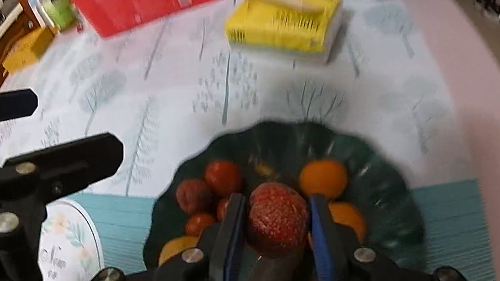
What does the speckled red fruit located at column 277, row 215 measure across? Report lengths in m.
0.024 meters.
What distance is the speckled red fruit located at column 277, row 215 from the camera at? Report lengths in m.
0.107 meters.
